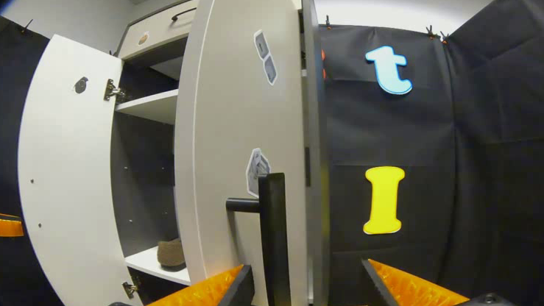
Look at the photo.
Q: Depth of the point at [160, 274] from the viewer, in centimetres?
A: Around 43 centimetres.
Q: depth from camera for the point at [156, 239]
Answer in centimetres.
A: Depth: 63 centimetres.
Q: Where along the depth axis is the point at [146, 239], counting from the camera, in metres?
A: 0.59 metres, roughly.
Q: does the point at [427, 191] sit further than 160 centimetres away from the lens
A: no
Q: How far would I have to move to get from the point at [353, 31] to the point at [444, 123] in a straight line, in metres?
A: Somewhere around 0.66 metres.
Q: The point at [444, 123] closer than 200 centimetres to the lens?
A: yes
